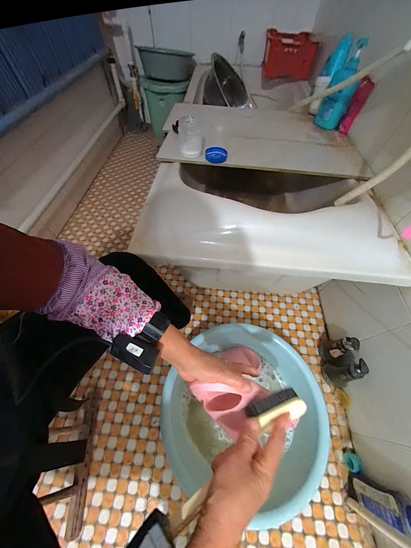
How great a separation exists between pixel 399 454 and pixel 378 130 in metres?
0.870

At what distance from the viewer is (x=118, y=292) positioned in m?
0.311

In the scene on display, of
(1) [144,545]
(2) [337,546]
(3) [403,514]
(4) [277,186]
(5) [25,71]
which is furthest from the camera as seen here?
(4) [277,186]

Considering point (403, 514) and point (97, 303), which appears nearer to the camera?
point (97, 303)

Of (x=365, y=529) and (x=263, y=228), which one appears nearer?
(x=263, y=228)

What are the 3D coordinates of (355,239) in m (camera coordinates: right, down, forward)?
(0.332, -0.075, 0.440)

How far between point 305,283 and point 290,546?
0.697 metres

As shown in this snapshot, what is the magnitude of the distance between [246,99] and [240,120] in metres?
0.449

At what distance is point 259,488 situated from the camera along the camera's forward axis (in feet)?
0.747

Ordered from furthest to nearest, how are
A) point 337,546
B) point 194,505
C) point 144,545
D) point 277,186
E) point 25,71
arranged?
1. point 277,186
2. point 25,71
3. point 337,546
4. point 194,505
5. point 144,545

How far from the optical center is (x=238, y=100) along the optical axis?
3.854 ft

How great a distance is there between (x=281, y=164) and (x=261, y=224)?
0.442m

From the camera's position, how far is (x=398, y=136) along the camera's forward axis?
53.8 cm

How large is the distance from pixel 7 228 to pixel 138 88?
1527mm

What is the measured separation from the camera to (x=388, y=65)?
55.3cm

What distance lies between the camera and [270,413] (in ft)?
0.968

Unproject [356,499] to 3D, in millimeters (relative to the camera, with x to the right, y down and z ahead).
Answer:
(409, 612, 539)

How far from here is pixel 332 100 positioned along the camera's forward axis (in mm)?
679

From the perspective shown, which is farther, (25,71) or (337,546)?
(25,71)

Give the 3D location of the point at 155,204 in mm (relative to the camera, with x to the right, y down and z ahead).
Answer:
(-136, -189, 539)

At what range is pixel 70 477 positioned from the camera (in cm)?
55.7

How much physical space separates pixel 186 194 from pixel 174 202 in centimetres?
3.7

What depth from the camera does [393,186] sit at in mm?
505
